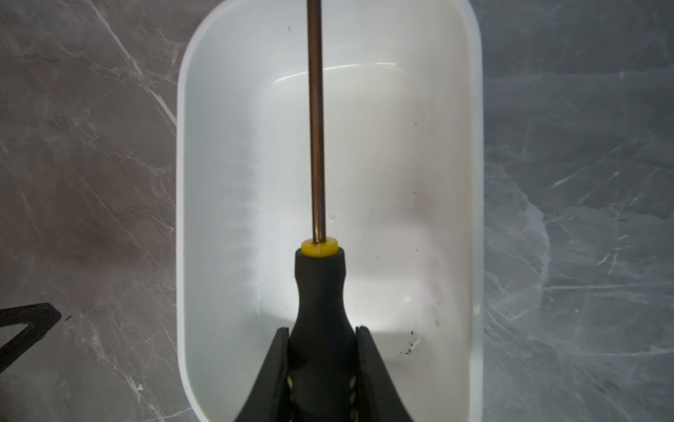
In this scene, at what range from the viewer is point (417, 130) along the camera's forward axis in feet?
0.561

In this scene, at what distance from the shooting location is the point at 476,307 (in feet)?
0.340

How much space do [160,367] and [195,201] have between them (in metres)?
0.189

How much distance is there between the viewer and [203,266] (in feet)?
0.507

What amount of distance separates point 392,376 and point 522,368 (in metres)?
0.149

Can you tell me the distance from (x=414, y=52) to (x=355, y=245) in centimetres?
12.9

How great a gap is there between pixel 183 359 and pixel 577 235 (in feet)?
0.833

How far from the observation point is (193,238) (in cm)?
14.8

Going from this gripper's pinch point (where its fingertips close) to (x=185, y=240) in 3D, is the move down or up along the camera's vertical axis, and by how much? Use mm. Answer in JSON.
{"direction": "up", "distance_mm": 30}

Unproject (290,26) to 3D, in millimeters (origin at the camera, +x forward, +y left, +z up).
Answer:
(150, 25, 106)

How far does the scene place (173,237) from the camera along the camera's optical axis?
22.7 cm

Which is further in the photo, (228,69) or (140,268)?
(140,268)

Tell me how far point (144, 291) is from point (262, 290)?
0.446 ft

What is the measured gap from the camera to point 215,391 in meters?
0.149

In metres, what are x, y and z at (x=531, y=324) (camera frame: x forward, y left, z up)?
(0.154, -0.132, -0.073)

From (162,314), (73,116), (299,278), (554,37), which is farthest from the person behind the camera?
(73,116)

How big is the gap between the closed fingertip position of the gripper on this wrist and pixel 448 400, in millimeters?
75

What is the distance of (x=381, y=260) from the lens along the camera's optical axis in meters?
0.179

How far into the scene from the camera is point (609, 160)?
14.5 cm

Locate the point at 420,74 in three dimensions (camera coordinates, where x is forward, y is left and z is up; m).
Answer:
(0.164, -0.062, 0.084)

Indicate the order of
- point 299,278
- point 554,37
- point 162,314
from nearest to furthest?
point 299,278 → point 554,37 → point 162,314

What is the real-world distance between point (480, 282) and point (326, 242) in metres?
0.072

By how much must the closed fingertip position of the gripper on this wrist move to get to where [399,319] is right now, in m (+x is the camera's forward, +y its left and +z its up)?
(0.082, -0.053, -0.029)

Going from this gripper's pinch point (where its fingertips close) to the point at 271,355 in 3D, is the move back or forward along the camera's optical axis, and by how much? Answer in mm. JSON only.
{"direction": "back", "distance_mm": 18}

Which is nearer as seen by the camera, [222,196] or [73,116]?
[222,196]

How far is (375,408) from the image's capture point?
6.1 centimetres
